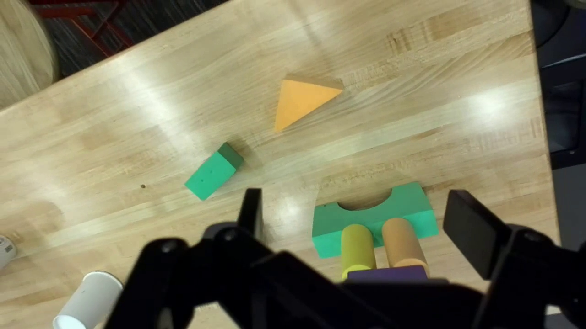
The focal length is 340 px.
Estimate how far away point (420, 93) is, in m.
0.42
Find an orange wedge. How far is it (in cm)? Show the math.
Location: (300, 101)
Endpoints: (289, 75), (311, 111)
Size in pixels = √((311 - 289)² + (111 - 75)²) = 42 px
Physical size ≈ 5.2 cm
Depth = focal length · physical size / size in pixels = 340 · 5.2 / 42 = 42.1 cm
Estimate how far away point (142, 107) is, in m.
0.47
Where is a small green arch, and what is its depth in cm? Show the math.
Location: (211, 175)
Endpoints: (193, 192), (236, 151)
Size in pixels = √((236 - 193)² + (192 - 151)²) = 59 px
Physical size ≈ 8.3 cm
Depth = focal length · physical size / size in pixels = 340 · 8.3 / 59 = 47.8 cm
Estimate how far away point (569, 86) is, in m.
0.86
